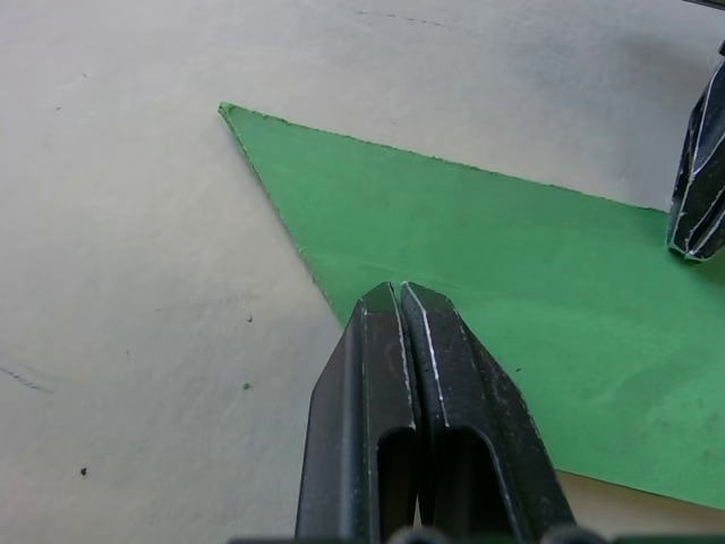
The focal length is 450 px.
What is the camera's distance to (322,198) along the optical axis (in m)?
0.115

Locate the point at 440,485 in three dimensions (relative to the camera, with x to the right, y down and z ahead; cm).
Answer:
(1.1, 3.0, 6.2)

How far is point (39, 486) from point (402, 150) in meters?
0.112

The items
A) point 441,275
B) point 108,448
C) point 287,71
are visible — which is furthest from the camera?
point 287,71

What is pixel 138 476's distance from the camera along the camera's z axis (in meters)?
0.082

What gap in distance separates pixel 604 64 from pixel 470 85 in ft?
0.183

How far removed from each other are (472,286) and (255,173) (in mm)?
63

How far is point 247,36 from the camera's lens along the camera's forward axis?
147 mm

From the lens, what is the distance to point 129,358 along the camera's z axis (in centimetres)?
9.3

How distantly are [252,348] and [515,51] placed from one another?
14.0 centimetres

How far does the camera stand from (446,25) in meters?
0.163

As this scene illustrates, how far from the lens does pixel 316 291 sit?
102mm

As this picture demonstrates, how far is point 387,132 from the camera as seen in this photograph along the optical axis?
129 millimetres

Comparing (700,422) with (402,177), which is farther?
(402,177)

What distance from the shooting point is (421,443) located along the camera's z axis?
0.061m

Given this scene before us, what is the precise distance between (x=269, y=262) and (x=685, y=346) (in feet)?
0.329

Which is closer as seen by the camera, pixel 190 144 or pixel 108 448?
pixel 108 448

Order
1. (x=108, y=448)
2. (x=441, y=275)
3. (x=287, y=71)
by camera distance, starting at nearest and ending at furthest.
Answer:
(x=108, y=448), (x=441, y=275), (x=287, y=71)

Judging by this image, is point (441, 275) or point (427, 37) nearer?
point (441, 275)

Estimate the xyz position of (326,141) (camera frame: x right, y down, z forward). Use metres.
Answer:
(-0.010, -0.036, 0.125)

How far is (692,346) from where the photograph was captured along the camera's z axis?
0.340 feet

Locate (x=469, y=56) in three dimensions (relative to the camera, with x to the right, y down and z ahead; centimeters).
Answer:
(3.7, -7.5, 15.5)

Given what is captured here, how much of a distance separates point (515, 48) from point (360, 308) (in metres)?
0.132
